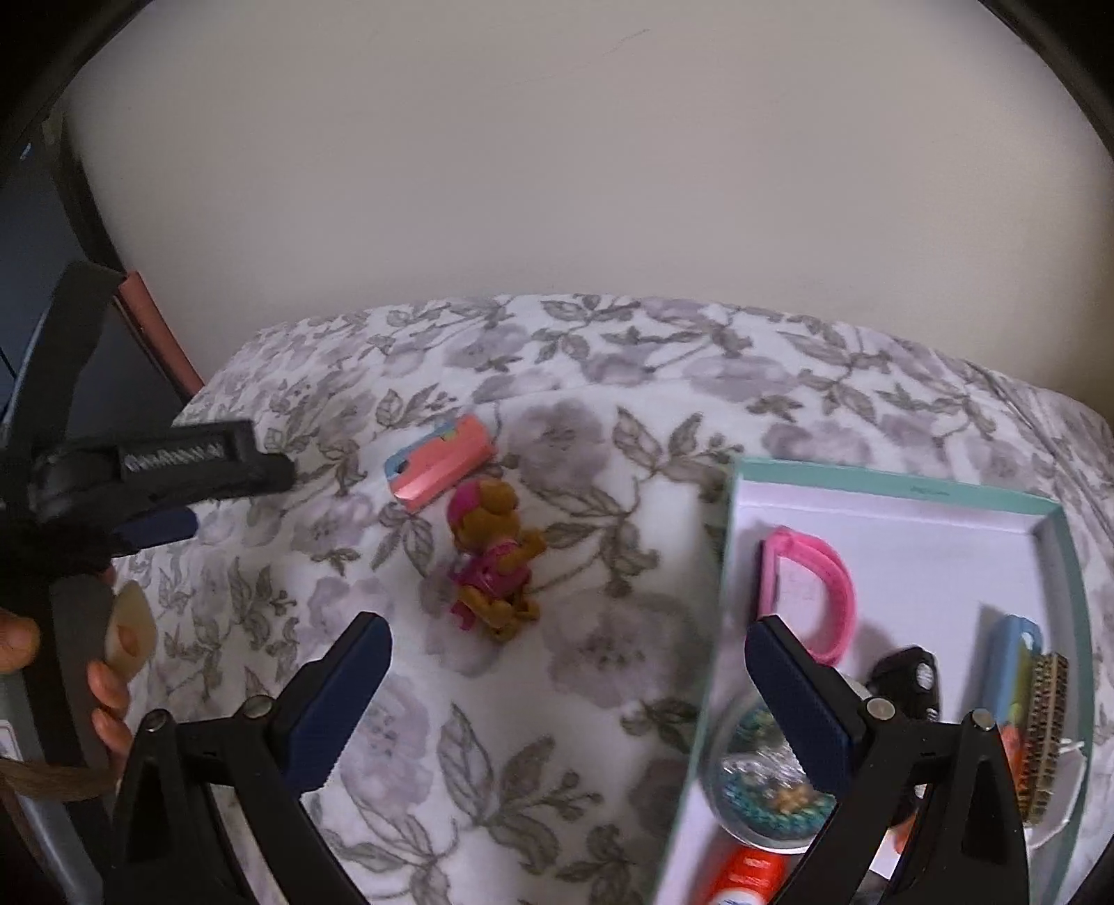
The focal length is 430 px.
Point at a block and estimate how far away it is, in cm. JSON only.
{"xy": [443, 467], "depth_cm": 25.2}
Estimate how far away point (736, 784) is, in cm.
11.1
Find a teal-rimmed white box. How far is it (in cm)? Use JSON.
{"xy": [906, 502], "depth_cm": 17.4}
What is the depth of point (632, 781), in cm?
14.6
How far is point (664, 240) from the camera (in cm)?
32.3
